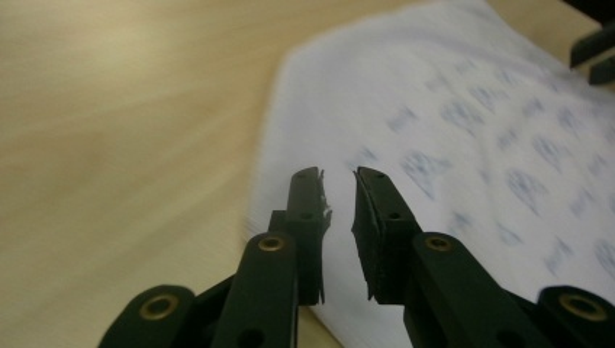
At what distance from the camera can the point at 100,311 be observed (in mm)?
107

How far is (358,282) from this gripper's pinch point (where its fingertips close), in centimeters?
5.0

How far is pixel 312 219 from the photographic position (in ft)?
0.257

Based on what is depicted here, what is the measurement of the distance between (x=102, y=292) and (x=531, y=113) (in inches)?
11.47

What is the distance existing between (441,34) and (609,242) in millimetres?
193

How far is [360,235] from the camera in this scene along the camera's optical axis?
93 mm

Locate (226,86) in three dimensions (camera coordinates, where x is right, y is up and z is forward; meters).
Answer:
(-0.045, 0.050, 0.180)

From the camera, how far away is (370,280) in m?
0.082

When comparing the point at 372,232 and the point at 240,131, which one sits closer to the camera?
the point at 372,232

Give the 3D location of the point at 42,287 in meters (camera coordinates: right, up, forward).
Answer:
(-0.090, -0.039, 0.106)

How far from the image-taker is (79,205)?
0.406ft

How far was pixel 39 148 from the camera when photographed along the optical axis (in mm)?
131

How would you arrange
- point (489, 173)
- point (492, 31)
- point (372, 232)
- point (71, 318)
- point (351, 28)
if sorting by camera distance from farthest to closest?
point (492, 31)
point (351, 28)
point (489, 173)
point (71, 318)
point (372, 232)

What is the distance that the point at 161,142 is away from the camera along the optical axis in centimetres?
14.9

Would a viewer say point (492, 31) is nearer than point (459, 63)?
No

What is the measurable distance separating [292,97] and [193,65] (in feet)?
0.196

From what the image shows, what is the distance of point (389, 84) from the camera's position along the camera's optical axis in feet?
0.720

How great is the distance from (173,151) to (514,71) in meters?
0.280

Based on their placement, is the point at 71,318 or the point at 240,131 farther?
the point at 240,131

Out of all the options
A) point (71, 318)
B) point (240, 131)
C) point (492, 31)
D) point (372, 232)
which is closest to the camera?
point (372, 232)

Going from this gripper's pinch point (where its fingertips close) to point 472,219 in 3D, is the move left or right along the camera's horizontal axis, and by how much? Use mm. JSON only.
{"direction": "right", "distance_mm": 79}

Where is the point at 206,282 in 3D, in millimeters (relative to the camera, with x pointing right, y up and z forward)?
(-39, -42, 121)

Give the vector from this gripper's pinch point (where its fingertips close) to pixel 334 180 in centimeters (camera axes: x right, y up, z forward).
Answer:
(0.4, 0.3, 5.1)

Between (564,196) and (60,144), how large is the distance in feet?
0.912

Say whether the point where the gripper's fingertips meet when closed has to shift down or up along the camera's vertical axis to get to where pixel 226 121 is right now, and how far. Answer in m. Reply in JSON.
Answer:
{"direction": "up", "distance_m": 0.034}

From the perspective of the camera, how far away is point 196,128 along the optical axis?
15.9 centimetres

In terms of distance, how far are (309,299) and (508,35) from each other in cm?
34.7
